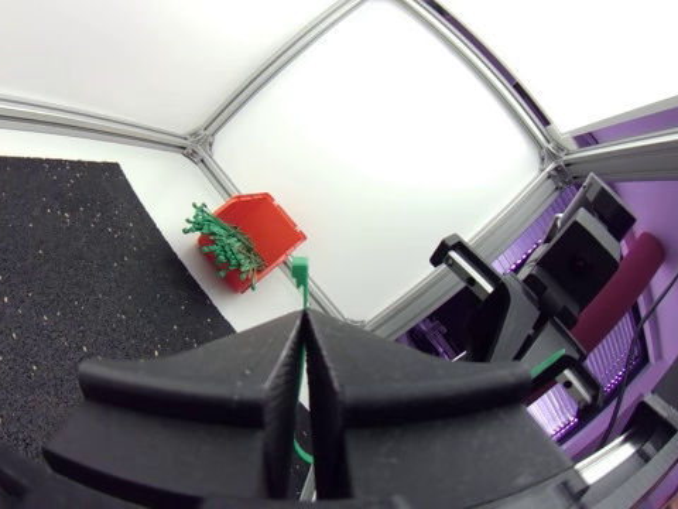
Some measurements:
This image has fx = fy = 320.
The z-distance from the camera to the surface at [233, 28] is fifty-five centimetres.
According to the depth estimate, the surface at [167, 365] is four centimetres from the camera.
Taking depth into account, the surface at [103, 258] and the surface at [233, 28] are fifty-five centimetres apart.
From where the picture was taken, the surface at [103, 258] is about thirty-three centimetres away.
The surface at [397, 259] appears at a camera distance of eighty-three centimetres.
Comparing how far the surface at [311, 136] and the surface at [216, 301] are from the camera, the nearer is the surface at [216, 301].
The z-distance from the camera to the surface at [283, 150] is eighty-one centimetres.
